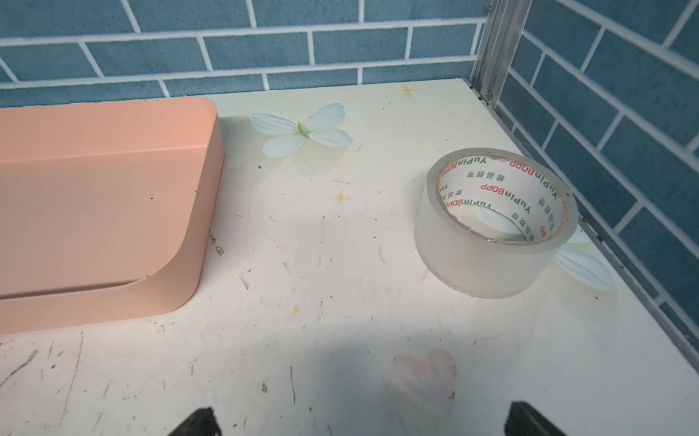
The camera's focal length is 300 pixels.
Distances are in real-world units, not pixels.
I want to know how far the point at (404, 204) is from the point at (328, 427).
16.7 cm.
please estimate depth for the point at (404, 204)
25.7 cm.
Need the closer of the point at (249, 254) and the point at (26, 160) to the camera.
The point at (249, 254).
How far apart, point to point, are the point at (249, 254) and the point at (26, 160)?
24.6 cm.
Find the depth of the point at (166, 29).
36.7 cm.
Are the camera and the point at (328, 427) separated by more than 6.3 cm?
Yes.
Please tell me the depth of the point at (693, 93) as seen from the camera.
22.0 cm.
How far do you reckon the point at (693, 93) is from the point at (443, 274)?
21.8 cm.
